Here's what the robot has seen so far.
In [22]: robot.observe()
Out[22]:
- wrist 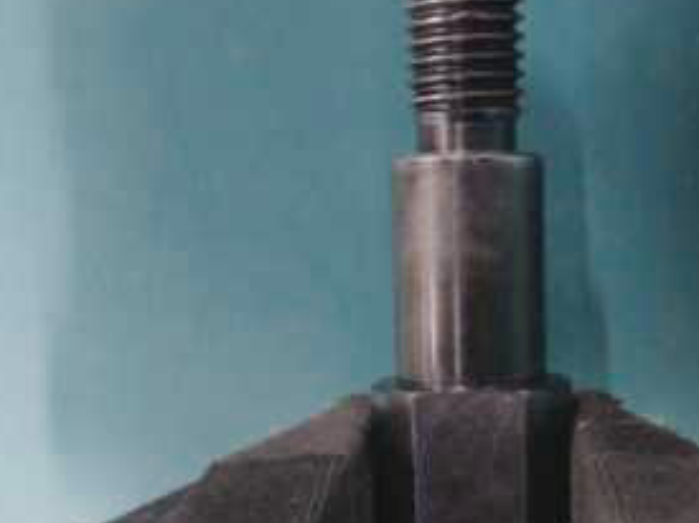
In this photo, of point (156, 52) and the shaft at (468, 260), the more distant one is point (156, 52).
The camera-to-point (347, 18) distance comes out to 17.3cm.
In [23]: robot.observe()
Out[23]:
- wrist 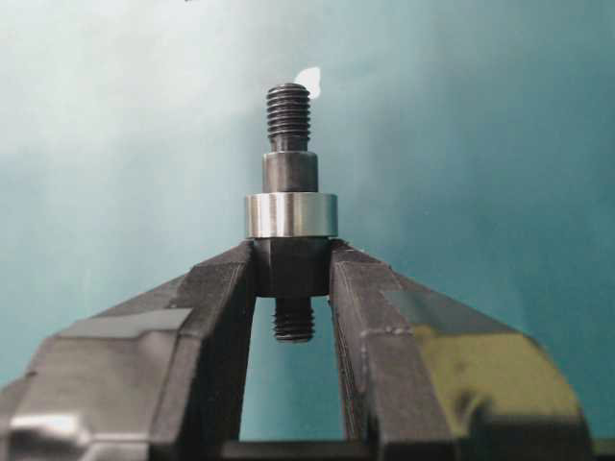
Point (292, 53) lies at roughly 21.6cm from the camera.
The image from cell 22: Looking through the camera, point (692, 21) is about 17.0cm away.
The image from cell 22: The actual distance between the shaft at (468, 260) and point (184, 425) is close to 4.7cm.
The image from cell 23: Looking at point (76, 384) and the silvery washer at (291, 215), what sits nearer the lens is point (76, 384).
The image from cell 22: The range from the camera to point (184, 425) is 18.3cm.
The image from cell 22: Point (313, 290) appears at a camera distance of 17.9cm.
